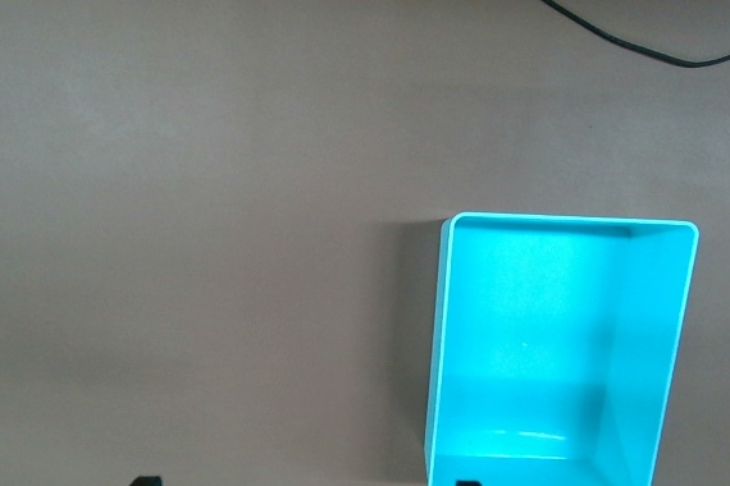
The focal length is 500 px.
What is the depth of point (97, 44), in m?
0.504
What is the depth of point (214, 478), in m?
0.606
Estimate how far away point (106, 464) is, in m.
0.605
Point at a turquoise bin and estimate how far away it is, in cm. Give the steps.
Position in the image: (439, 344)
Opposite edges: (432, 355), (672, 374)
Apparent size = √((672 - 432)² + (374 - 355)²) = 241 px
Real size ≈ 23.3 cm
Depth = focal length · real size / apparent size = 500 · 23.3 / 241 = 48.3 cm
